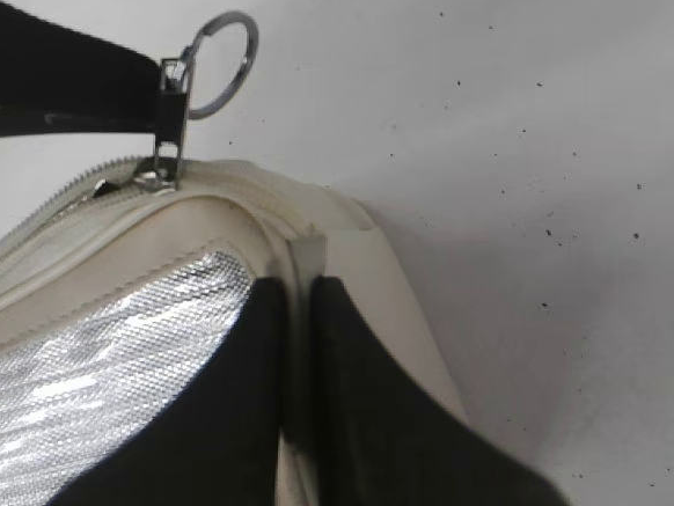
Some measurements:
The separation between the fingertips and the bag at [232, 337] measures 3.0cm.
